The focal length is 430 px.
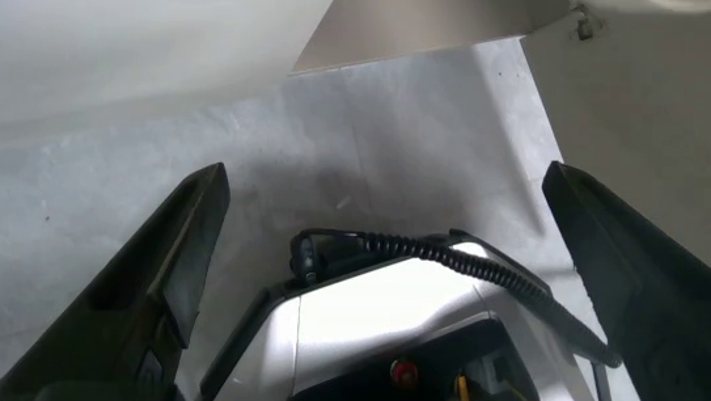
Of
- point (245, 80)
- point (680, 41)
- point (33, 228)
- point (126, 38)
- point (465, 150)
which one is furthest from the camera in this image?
point (465, 150)

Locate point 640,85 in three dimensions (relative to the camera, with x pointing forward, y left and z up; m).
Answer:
(0.512, -0.351, 0.141)

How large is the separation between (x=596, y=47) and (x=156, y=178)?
0.62m

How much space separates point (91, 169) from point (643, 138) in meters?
0.73

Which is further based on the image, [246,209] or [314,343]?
[246,209]

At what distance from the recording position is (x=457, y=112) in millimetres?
731

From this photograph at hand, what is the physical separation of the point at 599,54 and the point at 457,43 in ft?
0.60

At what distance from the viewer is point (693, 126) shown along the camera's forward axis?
18.82 inches

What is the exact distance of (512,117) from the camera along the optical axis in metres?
0.76

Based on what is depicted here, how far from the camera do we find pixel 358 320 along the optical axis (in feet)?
1.46

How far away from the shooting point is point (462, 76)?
732mm

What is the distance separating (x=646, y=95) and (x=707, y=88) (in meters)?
0.07

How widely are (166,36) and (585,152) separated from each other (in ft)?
1.99

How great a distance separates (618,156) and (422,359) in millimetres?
396

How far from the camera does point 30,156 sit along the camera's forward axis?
0.54 metres

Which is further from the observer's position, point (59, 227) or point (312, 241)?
point (59, 227)

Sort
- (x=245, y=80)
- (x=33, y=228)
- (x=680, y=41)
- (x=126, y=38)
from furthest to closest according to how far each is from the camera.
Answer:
(x=33, y=228)
(x=680, y=41)
(x=245, y=80)
(x=126, y=38)

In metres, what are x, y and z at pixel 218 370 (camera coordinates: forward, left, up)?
(0.428, 0.139, -0.172)

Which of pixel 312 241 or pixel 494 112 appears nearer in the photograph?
pixel 312 241

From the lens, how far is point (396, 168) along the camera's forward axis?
70.2 cm

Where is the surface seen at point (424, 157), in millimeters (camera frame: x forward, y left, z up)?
(717, -117, 72)

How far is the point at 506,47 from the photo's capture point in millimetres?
758

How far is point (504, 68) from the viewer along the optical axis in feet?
2.48
